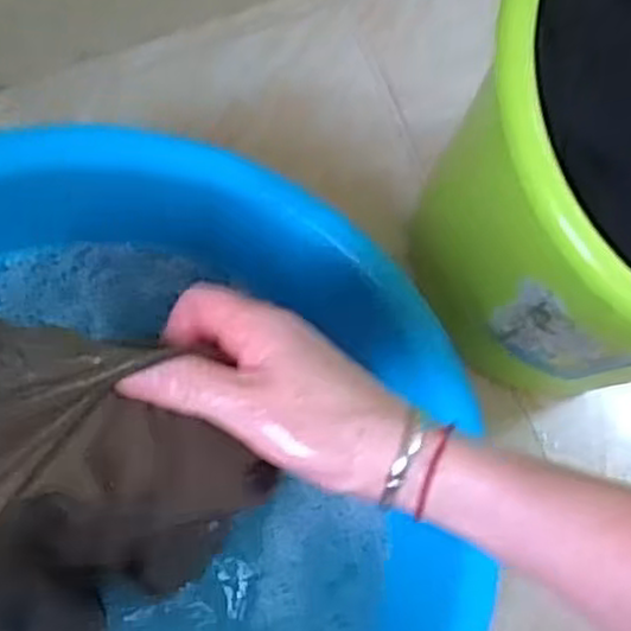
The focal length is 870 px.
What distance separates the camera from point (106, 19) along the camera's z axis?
0.74 meters

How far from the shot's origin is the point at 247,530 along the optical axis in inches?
24.18

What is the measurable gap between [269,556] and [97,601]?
12.6cm

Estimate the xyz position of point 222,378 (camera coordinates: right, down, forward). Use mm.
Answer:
(-37, 27, 348)

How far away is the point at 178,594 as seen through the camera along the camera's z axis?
0.60m

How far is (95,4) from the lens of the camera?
71.5 cm

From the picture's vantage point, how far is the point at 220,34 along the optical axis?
789 millimetres

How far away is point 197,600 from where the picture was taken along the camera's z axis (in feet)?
1.97

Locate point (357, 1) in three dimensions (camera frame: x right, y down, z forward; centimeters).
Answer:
(3.6, -26.7, 84.4)

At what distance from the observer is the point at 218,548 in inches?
24.01

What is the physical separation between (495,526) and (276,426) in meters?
0.09

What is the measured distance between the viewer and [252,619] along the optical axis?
23.65 inches

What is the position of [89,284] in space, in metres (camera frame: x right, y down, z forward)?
(-0.165, -0.018, 0.647)

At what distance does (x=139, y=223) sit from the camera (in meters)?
0.65
